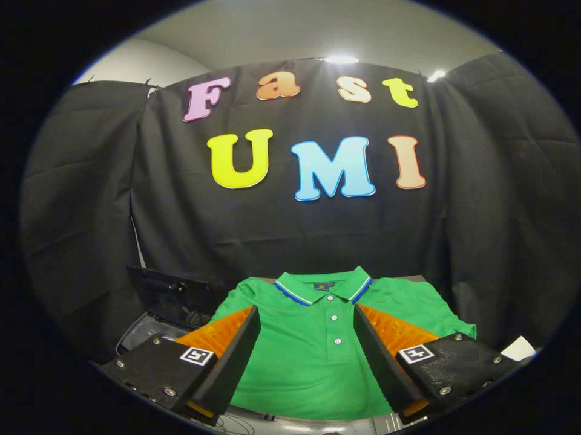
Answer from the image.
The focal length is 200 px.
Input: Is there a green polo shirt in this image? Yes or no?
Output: Yes.
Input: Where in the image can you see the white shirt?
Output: I can't find the white shirt in this picture.
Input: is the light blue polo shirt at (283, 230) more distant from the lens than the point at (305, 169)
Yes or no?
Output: This image doesn't seem to have a light blue polo shirt in it.
